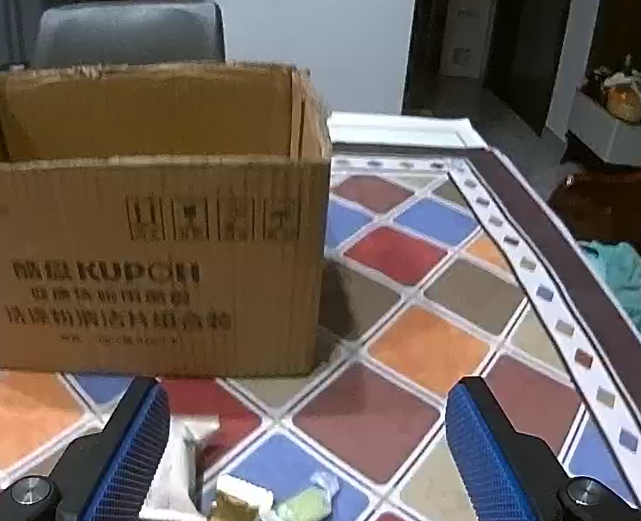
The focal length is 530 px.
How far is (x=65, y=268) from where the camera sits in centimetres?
25.3

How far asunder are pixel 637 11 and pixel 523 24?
97.8 cm

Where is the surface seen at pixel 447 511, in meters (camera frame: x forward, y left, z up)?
(0.255, -0.068, -0.133)

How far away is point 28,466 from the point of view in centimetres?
25.0

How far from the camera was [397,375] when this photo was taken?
33.3 centimetres

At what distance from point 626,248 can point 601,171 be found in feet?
5.707

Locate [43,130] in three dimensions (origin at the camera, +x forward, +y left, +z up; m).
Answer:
(0.347, 0.204, 0.094)

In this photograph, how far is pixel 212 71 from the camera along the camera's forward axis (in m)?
0.341

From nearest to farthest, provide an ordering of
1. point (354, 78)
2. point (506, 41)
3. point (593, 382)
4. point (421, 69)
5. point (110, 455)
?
point (110, 455) < point (593, 382) < point (354, 78) < point (506, 41) < point (421, 69)

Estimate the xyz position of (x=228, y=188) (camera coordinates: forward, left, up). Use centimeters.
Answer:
(23.5, 4.1, 3.2)

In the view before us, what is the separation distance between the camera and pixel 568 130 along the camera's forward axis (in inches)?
92.90

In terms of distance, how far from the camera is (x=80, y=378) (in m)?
0.306

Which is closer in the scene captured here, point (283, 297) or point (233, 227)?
point (233, 227)

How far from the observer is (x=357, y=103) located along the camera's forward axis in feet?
4.787

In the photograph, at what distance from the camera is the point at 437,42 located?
328.2 centimetres

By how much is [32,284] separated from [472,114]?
2923 millimetres

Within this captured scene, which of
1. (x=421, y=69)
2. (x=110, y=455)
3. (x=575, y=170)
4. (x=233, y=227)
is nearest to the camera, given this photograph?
(x=110, y=455)

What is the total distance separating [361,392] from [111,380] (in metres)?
0.155

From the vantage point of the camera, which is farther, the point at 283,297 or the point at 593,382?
the point at 593,382

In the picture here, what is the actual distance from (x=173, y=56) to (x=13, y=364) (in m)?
0.723

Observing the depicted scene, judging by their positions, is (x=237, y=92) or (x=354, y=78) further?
(x=354, y=78)

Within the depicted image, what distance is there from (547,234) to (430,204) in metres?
0.119

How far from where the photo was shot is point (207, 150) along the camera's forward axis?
375mm
